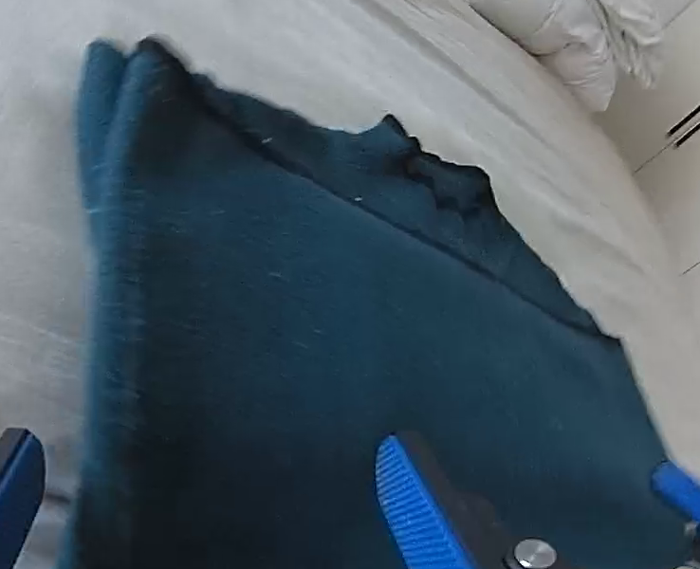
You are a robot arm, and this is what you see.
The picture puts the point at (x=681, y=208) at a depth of 206.4 cm.
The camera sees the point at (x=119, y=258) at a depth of 16.6 cm.
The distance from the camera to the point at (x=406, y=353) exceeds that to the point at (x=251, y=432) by 8.0 cm.
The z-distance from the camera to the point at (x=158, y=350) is 16.1 cm.
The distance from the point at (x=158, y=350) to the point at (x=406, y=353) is 12.2 cm.
